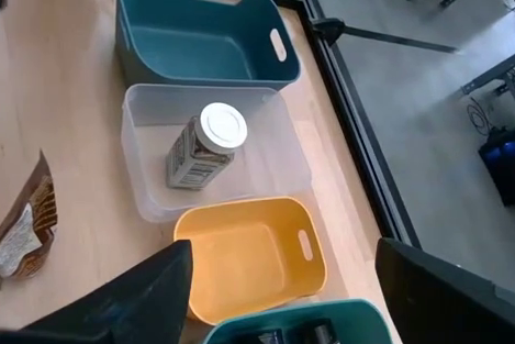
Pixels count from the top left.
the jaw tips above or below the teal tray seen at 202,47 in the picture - Below.
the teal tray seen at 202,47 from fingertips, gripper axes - Left: 7.5 cm, up: 7.6 cm, forward: 42.1 cm.
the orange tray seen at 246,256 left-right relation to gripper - Left.
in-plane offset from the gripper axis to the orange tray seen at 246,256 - Left: 1.5 cm, down: 14.6 cm.
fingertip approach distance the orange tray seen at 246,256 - 25.4 cm.
